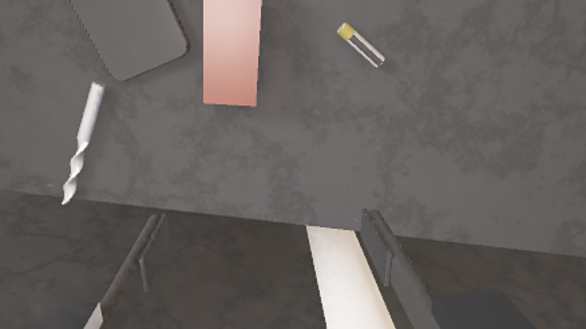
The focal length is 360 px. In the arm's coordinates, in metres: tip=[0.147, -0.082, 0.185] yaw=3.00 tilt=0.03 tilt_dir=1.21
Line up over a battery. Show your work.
Battery: pixel (360, 44)
Where the gripper would land: (263, 98)
Offset right in the picture ~ 0.078 m
Offset up in the picture ~ 0.043 m
Picture right, in the arm's axes = (cos(yaw), sin(yaw)) = (cos(3.00), sin(3.00)) = (-0.990, 0.141)
Picture up, in the arm's axes = (-sin(yaw), cos(yaw)) = (-0.141, -0.990)
Move = offset right * picture right + offset up * picture up = 0.078 * (-0.990, 0.141) + 0.043 * (-0.141, -0.990) = (-0.083, -0.032) m
Target = tip + move = (0.147, -0.082) + (-0.083, -0.032) = (0.064, -0.114) m
Length of the move = sqrt((-0.083)**2 + (-0.032)**2) = 0.089 m
Lined up before the move (within 0.02 m)? 0.089 >= 0.02, so no
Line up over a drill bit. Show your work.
Drill bit: pixel (84, 137)
Where the gripper would land: (263, 98)
Offset right in the picture ~ -0.156 m
Offset up in the picture ~ -0.028 m
Picture right, in the arm's axes = (cos(yaw), sin(yaw)) = (cos(3.00), sin(3.00)) = (-0.990, 0.141)
Picture up, in the arm's axes = (-sin(yaw), cos(yaw)) = (-0.141, -0.990)
Move = offset right * picture right + offset up * picture up = -0.156 * (-0.990, 0.141) + (-0.028) * (-0.141, -0.990) = (0.158, 0.006) m
Target = tip + move = (0.147, -0.082) + (0.158, 0.006) = (0.305, -0.076) m
Length of the move = sqrt(0.158**2 + 0.006**2) = 0.158 m
Lined up before the move (within 0.02 m)? 0.158 >= 0.02, so no
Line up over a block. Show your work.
Block: pixel (230, 39)
Where the gripper would land: (263, 98)
Offset right in the picture ~ -0.023 m
Offset up in the picture ~ 0.051 m
Picture right, in the arm's axes = (cos(yaw), sin(yaw)) = (cos(3.00), sin(3.00)) = (-0.990, 0.141)
Picture up, in the arm's axes = (-sin(yaw), cos(yaw)) = (-0.141, -0.990)
Move = offset right * picture right + offset up * picture up = -0.023 * (-0.990, 0.141) + 0.051 * (-0.141, -0.990) = (0.016, -0.054) m
Target = tip + move = (0.147, -0.082) + (0.016, -0.054) = (0.163, -0.136) m
Length of the move = sqrt(0.016**2 + (-0.054)**2) = 0.056 m
Lined up before the move (within 0.02 m)? 0.056 >= 0.02, so no
